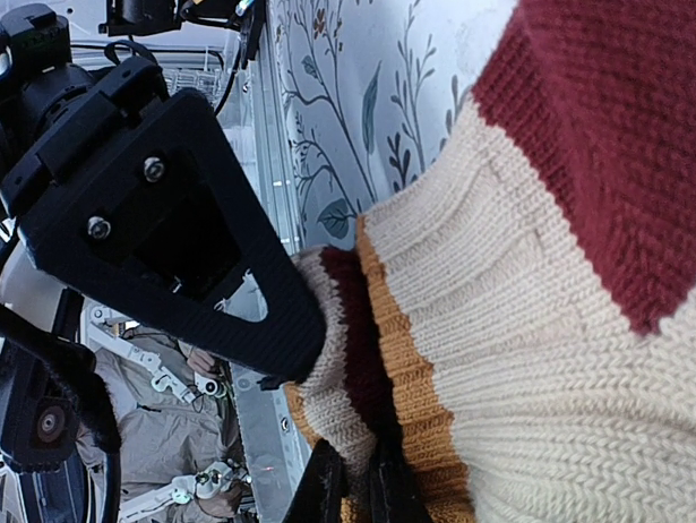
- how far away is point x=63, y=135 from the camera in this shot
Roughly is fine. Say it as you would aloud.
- nine centimetres
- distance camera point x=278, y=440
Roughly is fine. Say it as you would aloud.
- twenty-six centimetres
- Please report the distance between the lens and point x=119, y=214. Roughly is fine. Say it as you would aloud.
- nine centimetres
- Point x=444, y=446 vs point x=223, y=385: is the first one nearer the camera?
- yes
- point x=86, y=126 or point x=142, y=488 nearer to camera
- point x=86, y=126
